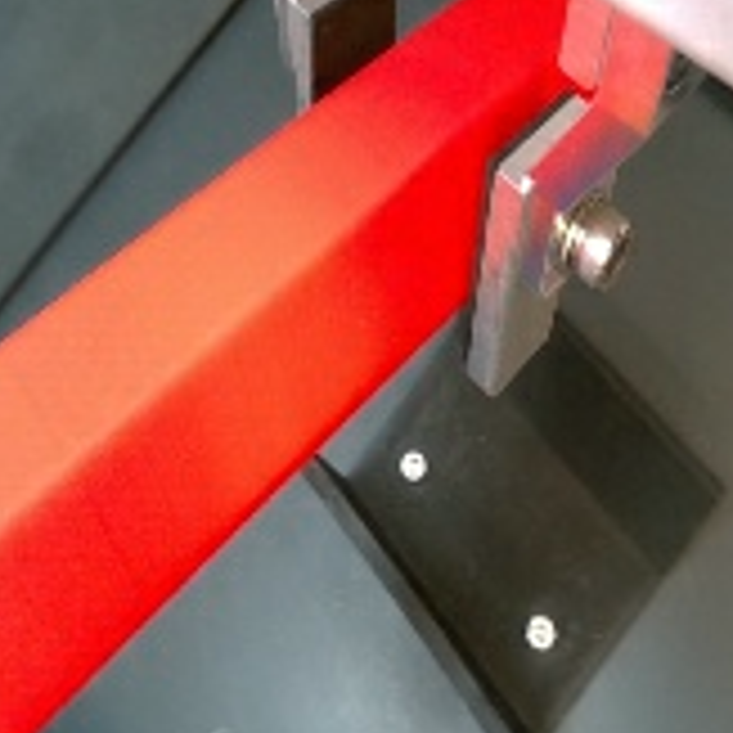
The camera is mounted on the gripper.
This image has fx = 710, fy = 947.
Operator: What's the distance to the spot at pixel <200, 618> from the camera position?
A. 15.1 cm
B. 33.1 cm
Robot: B.
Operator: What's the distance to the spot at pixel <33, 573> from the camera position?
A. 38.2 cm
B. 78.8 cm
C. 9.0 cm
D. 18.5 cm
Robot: C.
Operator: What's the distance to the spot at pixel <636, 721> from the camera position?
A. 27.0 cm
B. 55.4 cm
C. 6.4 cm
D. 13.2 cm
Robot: A.
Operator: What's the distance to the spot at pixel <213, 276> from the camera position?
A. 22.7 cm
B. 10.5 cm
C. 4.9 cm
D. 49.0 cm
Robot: B.
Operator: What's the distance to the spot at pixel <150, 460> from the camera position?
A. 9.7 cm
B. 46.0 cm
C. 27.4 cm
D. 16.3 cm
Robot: A.
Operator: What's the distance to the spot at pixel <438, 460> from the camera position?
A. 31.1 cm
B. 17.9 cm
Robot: A.
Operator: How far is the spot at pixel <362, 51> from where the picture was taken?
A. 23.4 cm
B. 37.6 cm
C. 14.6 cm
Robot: C.
